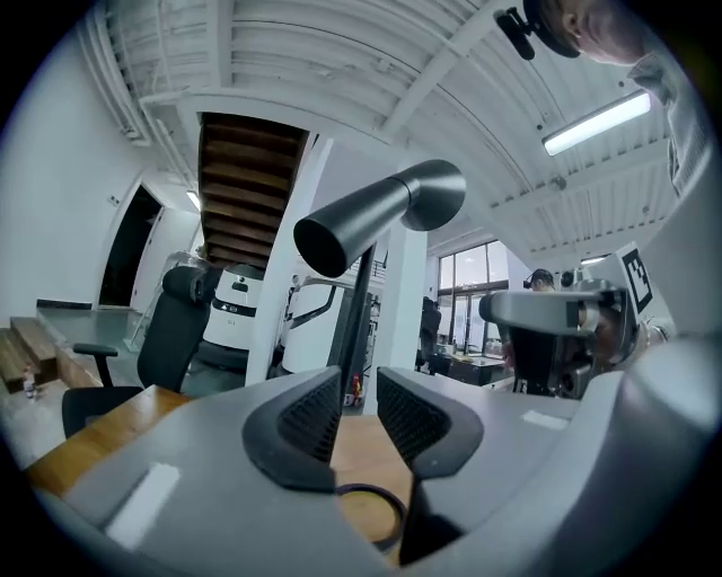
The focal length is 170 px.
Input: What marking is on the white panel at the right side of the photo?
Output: It has a black and white square marker pattern, like a printed tag.
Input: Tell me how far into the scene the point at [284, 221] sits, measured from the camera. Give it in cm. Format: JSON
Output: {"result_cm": 109}
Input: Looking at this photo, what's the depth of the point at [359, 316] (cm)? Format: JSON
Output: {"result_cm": 13}
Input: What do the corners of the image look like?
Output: The corners are black because the wide fisheye view is roughly circular.
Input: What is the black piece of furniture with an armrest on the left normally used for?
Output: It is a chair, normally used for sitting on.
